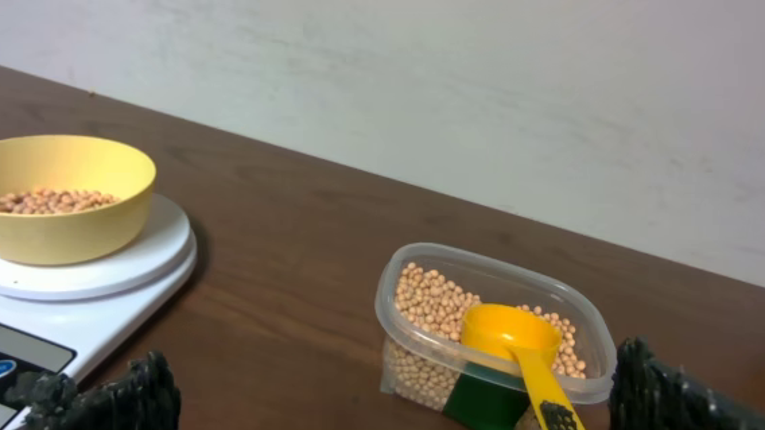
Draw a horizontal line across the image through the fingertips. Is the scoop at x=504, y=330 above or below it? The scoop at x=504, y=330 appears above the fingertips in the image.
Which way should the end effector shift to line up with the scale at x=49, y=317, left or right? Confirmed: left.
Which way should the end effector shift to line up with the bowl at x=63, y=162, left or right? Confirmed: left.
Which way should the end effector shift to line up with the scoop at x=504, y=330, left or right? Confirmed: right.
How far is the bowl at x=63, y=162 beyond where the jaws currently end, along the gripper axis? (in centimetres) Approx. 25.6 cm.
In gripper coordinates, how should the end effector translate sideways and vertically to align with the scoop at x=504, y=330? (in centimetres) To line the gripper up with the scoop at x=504, y=330 in its own frame, it should move 8.2 cm to the right and 11.3 cm down.
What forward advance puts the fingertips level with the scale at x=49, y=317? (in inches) The scale at x=49, y=317 is 6.0 in ahead.
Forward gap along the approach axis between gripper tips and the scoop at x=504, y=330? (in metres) 0.180 m ahead.
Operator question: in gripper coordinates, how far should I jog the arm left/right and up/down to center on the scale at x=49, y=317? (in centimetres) The gripper should go 21.1 cm to the left and 8.5 cm down.
